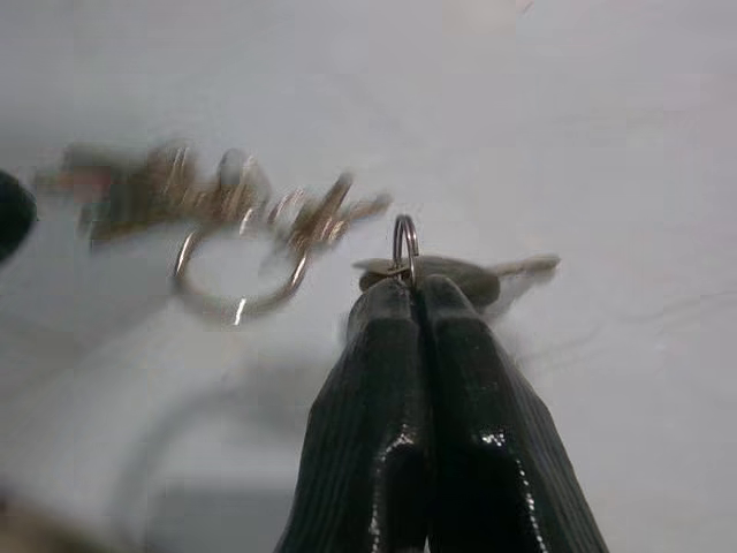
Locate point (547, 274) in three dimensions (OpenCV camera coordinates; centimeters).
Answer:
(5.6, 0.2, 14.7)

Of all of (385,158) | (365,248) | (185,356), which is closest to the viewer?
(185,356)

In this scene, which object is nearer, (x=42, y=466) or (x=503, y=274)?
(x=42, y=466)

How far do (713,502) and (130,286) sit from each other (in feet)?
0.502

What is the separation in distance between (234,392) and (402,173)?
106 mm

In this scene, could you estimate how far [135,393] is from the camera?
4.39 inches

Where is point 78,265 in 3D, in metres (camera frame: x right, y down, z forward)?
(-0.084, 0.000, 0.136)

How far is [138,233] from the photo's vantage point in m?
0.147

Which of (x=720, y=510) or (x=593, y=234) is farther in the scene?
(x=593, y=234)

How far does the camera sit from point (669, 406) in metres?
0.119

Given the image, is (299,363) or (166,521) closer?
(166,521)

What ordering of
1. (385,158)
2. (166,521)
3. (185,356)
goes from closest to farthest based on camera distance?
1. (166,521)
2. (185,356)
3. (385,158)

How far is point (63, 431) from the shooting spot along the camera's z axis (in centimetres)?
10.4

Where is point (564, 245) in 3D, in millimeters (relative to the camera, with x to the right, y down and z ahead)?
(66, -7, 158)

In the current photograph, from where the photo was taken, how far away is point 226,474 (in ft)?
0.329

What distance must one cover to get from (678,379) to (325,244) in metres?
0.106

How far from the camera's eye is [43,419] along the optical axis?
0.105 m

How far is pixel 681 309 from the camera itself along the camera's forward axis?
0.472 ft

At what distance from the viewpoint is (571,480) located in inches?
2.38

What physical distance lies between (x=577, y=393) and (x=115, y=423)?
0.366 feet

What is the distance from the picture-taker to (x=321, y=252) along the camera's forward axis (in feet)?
0.482

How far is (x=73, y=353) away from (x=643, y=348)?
152mm

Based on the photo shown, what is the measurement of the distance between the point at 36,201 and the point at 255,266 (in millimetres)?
78
